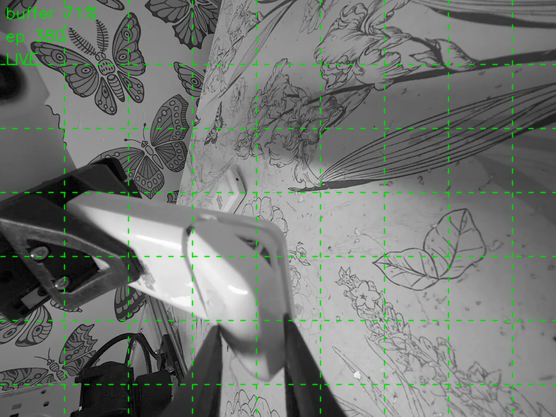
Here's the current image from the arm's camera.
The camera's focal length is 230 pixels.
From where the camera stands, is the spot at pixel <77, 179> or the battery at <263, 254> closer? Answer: The battery at <263, 254>.
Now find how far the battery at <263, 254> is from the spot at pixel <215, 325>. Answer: 36 mm.
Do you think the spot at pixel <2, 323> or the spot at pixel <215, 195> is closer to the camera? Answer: The spot at pixel <215, 195>.
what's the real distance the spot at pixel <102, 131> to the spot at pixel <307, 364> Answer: 627 mm.
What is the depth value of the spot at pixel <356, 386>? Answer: 187 mm.
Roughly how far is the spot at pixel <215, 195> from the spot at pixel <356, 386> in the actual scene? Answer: 287 mm.
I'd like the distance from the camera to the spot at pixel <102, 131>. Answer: 495 mm.
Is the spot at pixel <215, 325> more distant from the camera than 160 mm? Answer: No.
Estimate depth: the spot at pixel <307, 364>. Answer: 73 mm.
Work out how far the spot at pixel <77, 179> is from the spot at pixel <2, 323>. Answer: 643 mm.
